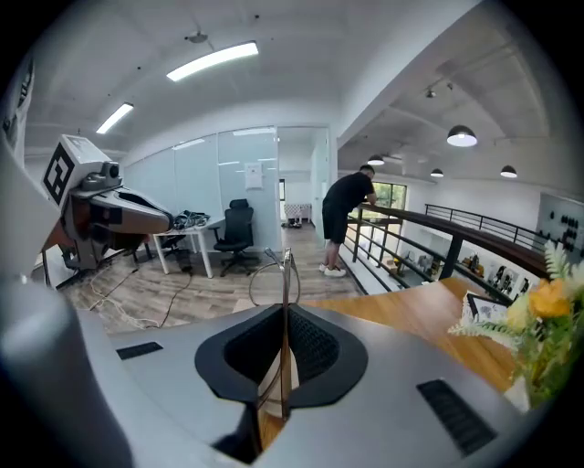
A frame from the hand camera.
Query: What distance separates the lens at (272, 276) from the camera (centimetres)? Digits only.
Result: 189.3
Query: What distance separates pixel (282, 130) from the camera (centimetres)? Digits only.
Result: 217.3
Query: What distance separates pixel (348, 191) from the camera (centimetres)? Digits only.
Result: 144.8
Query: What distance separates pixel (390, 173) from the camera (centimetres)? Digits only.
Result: 436.3
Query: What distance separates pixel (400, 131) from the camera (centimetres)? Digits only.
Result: 302.6
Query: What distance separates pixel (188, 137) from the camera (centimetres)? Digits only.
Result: 201.7
